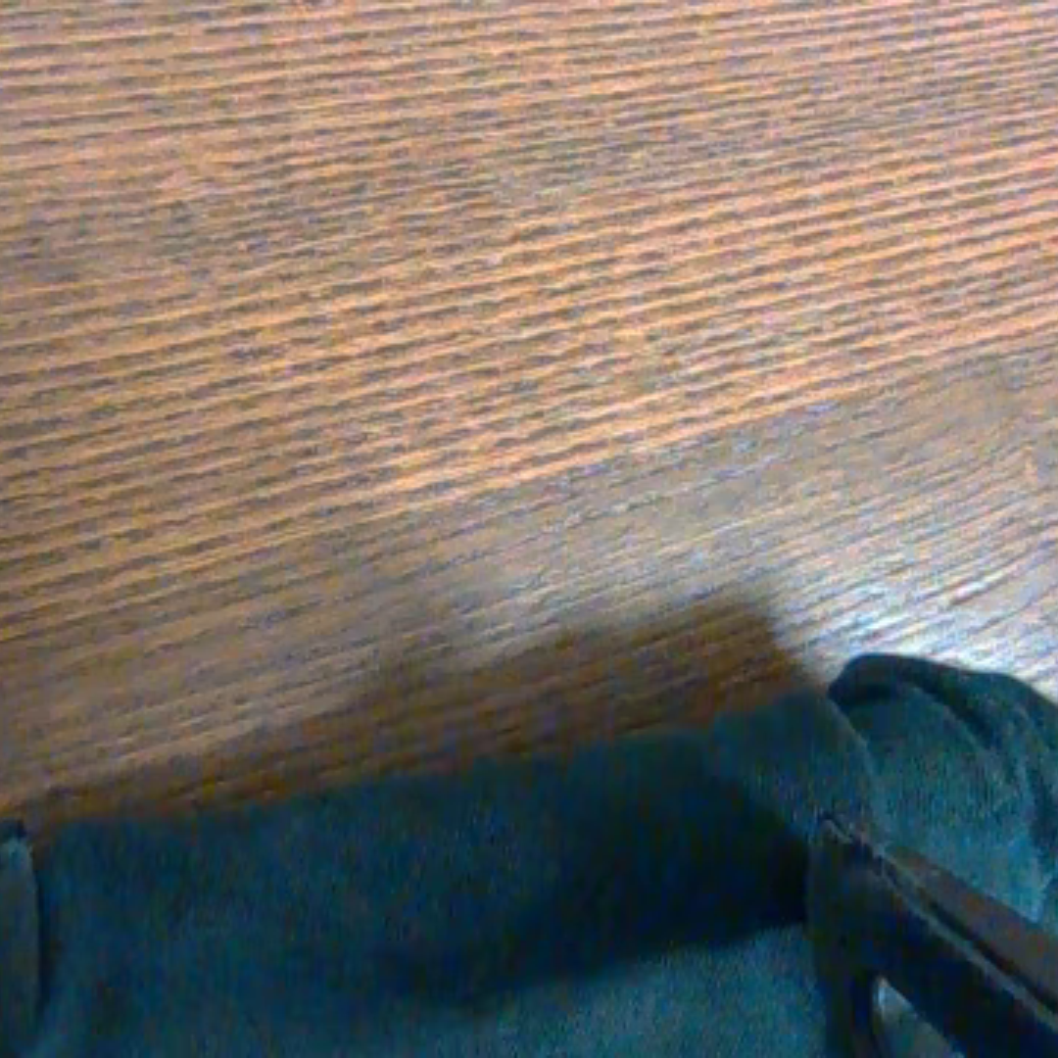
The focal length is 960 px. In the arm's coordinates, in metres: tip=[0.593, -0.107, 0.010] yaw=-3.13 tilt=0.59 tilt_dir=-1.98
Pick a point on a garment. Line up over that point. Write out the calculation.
Garment: pixel (533, 906)
Where the gripper would land: (405, 855)
Gap right in the picture ~ 0.014 m
Gap up in the picture ~ -0.005 m
Picture right, in the arm's axes = (cos(yaw), sin(yaw)) = (cos(-3.13), sin(-3.13)) = (-1.000, -0.012)
Picture up, in the arm's axes = (-sin(yaw), cos(yaw)) = (0.012, -1.000)
Move = gap right * picture right + gap up * picture up = 0.014 * (-1.000, -0.012) + (-0.005) * (0.012, -1.000) = (-0.014, 0.005) m
Goal = tip + move = (0.593, -0.107) + (-0.014, 0.005) = (0.579, -0.102) m
Distance to move = sqrt((-0.014)**2 + 0.005**2) = 0.015 m
Already lined up (within 0.02 m)? 0.015 < 0.02, so yes
